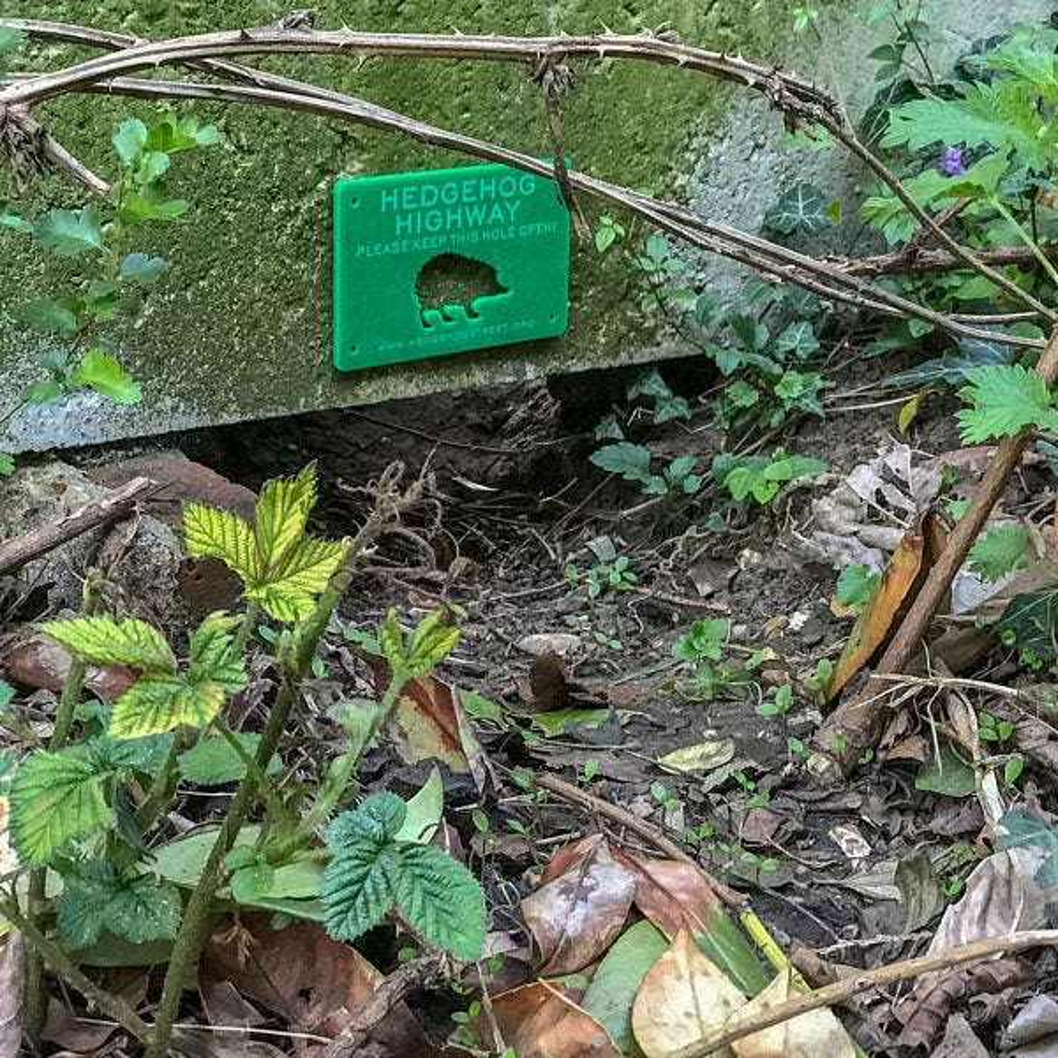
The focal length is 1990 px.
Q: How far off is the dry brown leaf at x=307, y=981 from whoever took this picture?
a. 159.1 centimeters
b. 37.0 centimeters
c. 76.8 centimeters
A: c. 76.8 centimeters
